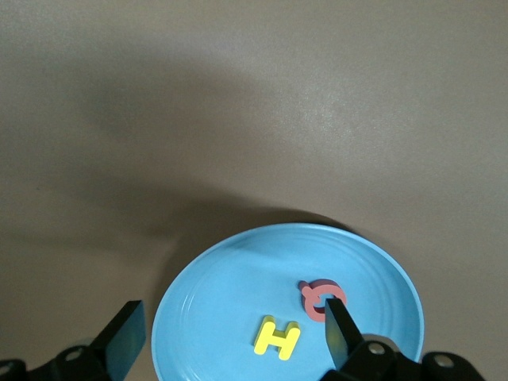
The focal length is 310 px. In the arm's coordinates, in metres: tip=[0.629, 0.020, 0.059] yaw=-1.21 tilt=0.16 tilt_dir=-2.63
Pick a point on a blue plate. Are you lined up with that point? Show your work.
Blue plate: pixel (244, 281)
Going straight down, the gripper lands at: (237, 255)
Error right in the image ~ 0.004 m
Error up in the image ~ -0.023 m
Image right, in the arm's axes = (cos(yaw), sin(yaw)) = (cos(-1.21), sin(-1.21)) = (0.353, -0.936)
Image up, in the arm's axes = (-sin(yaw), cos(yaw)) = (0.936, 0.353)
Move = error right * image right + error up * image up = 0.004 * (0.353, -0.936) + (-0.023) * (0.936, 0.353) = (-0.020, -0.012) m
Target = tip + move = (0.629, 0.020) + (-0.020, -0.012) = (0.609, 0.008) m
Length of the move = sqrt((-0.020)**2 + (-0.012)**2) = 0.023 m
Lined up (within 0.02 m)? 0.023 >= 0.02, so no
